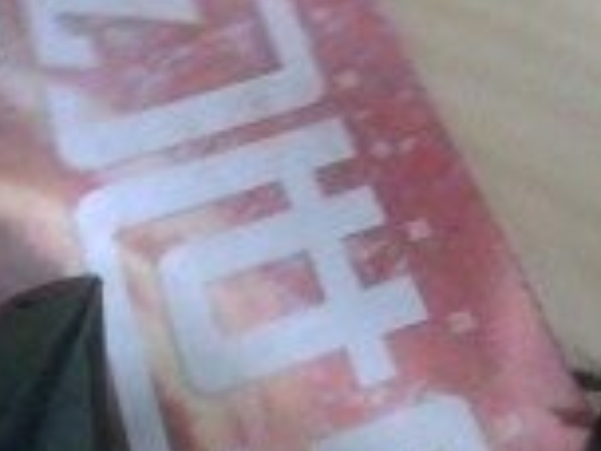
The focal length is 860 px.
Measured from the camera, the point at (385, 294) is four inches away.
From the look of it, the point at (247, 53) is five inches from the camera.
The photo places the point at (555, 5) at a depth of six inches.
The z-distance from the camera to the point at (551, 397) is four inches.
